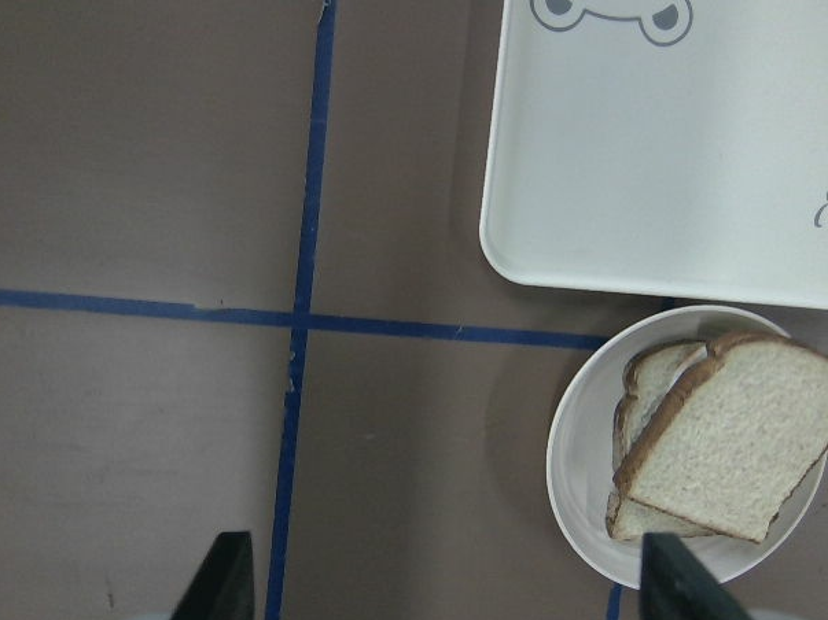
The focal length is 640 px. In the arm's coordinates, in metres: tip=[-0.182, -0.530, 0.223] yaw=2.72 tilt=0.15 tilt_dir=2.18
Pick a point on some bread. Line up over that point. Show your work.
Bread: pixel (735, 435)
Going straight down, the gripper lands at: (363, 347)
Offset right in the image ~ 0.222 m
Offset up in the image ~ -0.054 m
Image right, in the arm's axes = (cos(yaw), sin(yaw)) = (cos(2.72), sin(2.72)) = (-0.912, 0.409)
Image up, in the arm's axes = (-sin(yaw), cos(yaw)) = (-0.409, -0.912)
Move = offset right * image right + offset up * image up = 0.222 * (-0.912, 0.409) + (-0.054) * (-0.409, -0.912) = (-0.180, 0.140) m
Target = tip + move = (-0.182, -0.530) + (-0.180, 0.140) = (-0.362, -0.390) m
Length of the move = sqrt((-0.180)**2 + 0.140**2) = 0.228 m
Lined up already (within 0.02 m)? 0.228 >= 0.02, so no
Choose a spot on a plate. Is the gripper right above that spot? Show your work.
Plate: pixel (578, 442)
Going straight down, the gripper lands at: (363, 347)
Offset right in the image ~ 0.137 m
Offset up in the image ~ -0.066 m
Image right, in the arm's axes = (cos(yaw), sin(yaw)) = (cos(2.72), sin(2.72)) = (-0.912, 0.409)
Image up, in the arm's axes = (-sin(yaw), cos(yaw)) = (-0.409, -0.912)
Move = offset right * image right + offset up * image up = 0.137 * (-0.912, 0.409) + (-0.066) * (-0.409, -0.912) = (-0.098, 0.116) m
Target = tip + move = (-0.182, -0.530) + (-0.098, 0.116) = (-0.280, -0.414) m
Length of the move = sqrt((-0.098)**2 + 0.116**2) = 0.152 m
Lined up (within 0.02 m)? 0.152 >= 0.02, so no
